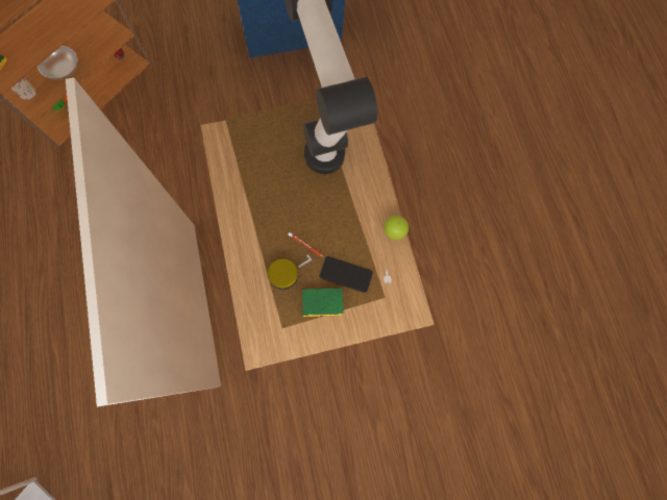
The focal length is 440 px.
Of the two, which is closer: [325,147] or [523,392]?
[325,147]

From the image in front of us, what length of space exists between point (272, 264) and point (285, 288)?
74 millimetres

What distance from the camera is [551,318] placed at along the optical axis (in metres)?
2.07

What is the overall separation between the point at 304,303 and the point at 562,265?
5.051 feet

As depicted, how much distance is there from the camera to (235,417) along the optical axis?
189.7 centimetres

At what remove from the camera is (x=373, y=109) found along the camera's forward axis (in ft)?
2.84

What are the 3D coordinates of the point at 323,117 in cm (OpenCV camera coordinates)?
(-2.0, -27.1, 89.5)

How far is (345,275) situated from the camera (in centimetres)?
122.6

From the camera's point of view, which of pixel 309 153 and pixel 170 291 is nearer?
pixel 309 153

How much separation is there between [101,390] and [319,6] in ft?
3.11

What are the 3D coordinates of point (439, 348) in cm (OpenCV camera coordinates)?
(48.5, 45.2, 201.3)

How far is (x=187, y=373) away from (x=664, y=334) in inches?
84.37

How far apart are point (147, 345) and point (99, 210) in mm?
367

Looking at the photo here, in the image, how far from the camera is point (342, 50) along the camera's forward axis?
3.101 feet

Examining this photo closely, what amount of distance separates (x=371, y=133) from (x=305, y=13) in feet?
1.43

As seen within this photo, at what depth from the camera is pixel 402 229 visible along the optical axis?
1.22 metres

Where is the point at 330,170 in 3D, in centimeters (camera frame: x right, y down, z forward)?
(-0.8, -23.5, 129.1)

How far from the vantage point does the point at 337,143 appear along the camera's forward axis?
1187mm

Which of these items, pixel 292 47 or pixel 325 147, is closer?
pixel 325 147

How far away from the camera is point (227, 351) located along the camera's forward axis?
1969mm

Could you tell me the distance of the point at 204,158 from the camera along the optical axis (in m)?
2.22

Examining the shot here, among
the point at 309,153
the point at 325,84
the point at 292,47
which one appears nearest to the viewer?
the point at 325,84

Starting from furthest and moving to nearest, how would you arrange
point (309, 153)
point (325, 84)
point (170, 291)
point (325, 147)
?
point (170, 291), point (309, 153), point (325, 147), point (325, 84)
